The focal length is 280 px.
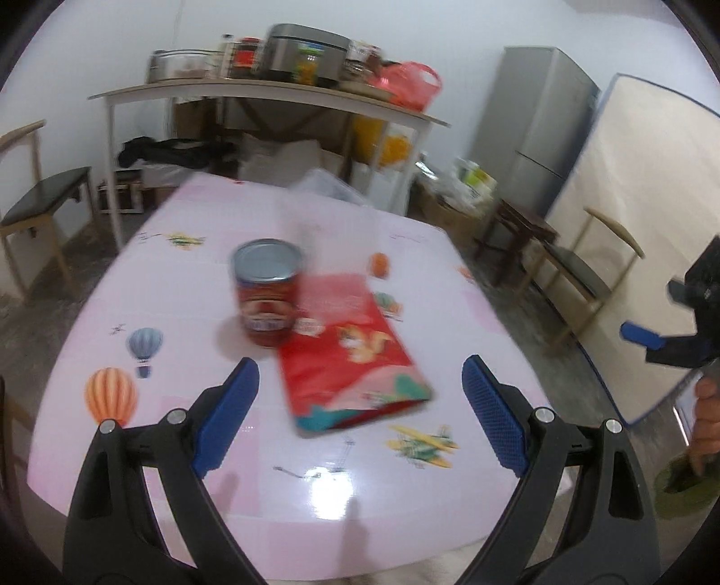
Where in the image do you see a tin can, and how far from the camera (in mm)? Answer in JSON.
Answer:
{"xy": [266, 292], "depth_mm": 216}

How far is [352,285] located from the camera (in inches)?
14.87

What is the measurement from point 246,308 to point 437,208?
146.2 cm

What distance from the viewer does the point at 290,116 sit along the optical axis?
143.5cm

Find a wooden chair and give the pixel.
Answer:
(40, 202)

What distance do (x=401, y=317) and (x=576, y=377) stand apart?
1319 millimetres

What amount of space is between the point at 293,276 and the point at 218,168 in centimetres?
99.7

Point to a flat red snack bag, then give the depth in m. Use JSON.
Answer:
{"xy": [356, 351], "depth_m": 0.293}

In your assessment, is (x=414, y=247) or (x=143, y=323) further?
(x=414, y=247)

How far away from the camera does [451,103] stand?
1.74m

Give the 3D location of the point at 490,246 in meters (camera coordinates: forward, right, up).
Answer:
(1.799, 0.913, 0.284)

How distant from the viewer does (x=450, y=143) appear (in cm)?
196.8

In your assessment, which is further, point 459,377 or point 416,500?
point 459,377

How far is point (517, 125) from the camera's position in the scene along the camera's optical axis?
1.43 m

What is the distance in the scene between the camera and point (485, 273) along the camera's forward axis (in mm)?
1581

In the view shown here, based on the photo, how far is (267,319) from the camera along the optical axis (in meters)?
0.23

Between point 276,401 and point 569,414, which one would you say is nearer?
point 276,401

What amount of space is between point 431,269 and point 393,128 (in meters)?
1.57

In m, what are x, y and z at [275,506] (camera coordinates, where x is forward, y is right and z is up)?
(0.152, -0.064, -0.165)

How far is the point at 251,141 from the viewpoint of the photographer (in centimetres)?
113.6
